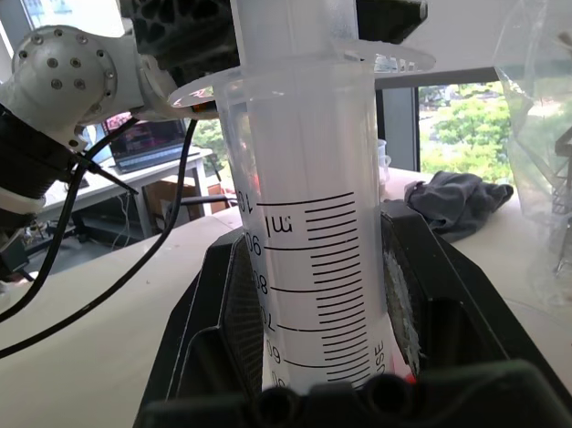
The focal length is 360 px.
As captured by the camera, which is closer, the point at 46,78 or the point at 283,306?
the point at 283,306

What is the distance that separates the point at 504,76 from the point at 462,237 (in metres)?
0.21

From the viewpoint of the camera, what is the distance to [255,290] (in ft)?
0.30

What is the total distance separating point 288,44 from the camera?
0.07 metres

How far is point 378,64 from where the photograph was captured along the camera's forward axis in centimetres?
7.9

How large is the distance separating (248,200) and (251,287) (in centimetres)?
2.1

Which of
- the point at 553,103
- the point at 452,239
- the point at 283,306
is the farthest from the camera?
the point at 452,239

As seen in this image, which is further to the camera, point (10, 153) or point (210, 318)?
point (10, 153)

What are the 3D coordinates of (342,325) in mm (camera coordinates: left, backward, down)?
(-14, -87, 27)

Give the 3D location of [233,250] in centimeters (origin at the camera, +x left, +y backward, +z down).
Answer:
(1.2, -8.3, 0.9)

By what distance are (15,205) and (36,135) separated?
50 millimetres

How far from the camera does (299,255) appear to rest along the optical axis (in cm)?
8.2

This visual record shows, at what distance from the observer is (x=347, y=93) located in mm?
76

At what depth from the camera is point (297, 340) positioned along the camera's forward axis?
0.09 m

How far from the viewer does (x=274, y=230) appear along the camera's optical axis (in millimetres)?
83

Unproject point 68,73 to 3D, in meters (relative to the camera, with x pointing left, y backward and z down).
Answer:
(0.125, -0.202, -0.081)

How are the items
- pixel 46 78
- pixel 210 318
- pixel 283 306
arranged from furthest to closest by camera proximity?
pixel 46 78, pixel 283 306, pixel 210 318

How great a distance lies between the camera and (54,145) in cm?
21.7

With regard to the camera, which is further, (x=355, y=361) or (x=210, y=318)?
(x=355, y=361)

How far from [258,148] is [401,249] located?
37mm

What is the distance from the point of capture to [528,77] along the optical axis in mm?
327

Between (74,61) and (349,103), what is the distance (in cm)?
19.7

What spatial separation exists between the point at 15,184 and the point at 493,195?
0.57 meters
